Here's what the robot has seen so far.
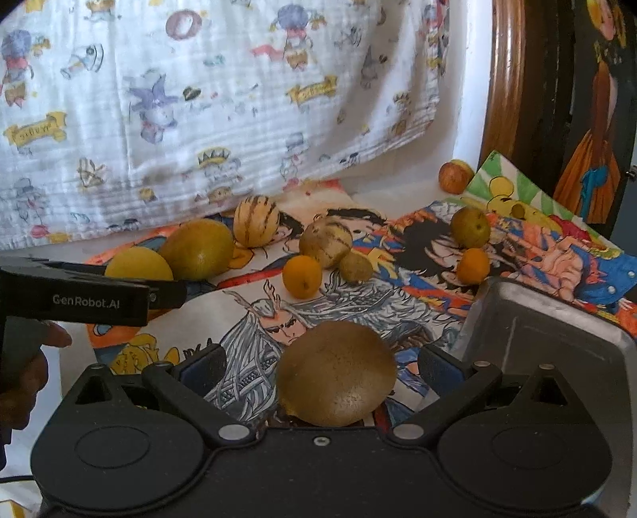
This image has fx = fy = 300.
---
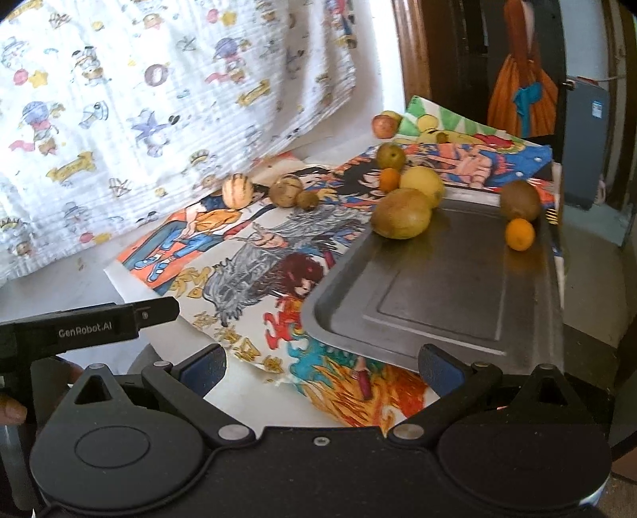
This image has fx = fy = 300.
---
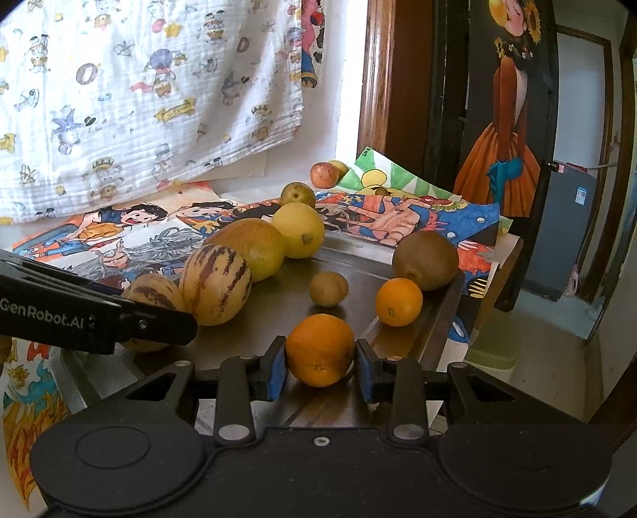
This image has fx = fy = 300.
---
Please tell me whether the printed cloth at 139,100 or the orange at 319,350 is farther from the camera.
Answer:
The printed cloth
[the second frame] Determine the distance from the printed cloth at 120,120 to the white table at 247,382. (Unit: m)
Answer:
~0.37 metres
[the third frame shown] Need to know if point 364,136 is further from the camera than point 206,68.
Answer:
Yes
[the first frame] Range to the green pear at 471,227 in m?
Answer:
~0.31 metres
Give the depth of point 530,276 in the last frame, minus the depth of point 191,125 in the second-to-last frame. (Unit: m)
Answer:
1.17 metres
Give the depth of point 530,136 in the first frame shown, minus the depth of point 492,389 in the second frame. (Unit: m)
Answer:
0.46 metres
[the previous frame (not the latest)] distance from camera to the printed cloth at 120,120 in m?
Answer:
~0.29 metres
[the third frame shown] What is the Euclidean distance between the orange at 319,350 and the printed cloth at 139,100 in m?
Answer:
~0.45 metres
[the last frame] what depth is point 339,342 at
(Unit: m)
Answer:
~0.13 metres
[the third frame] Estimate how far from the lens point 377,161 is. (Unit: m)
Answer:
~0.65 metres
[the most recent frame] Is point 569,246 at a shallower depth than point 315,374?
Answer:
No
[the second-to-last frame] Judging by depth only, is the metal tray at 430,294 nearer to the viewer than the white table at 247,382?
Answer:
No
